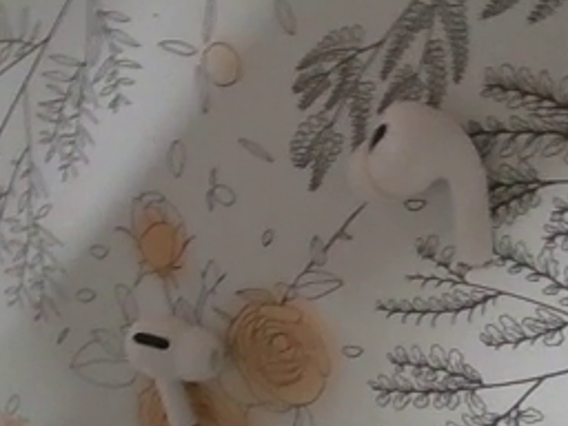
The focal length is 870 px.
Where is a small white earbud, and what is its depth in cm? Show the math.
Pixel: (178, 353)
Opposite edges: (156, 381), (218, 341)
Size in the image = √((218 - 156)² + (381 - 341)²) = 74 px
Actual size ≈ 1.8 cm
Depth = focal length · actual size / size in the image = 870 · 1.8 / 74 = 21.2 cm
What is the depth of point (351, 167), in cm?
16.1
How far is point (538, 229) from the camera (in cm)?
15.1
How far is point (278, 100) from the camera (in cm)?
17.2
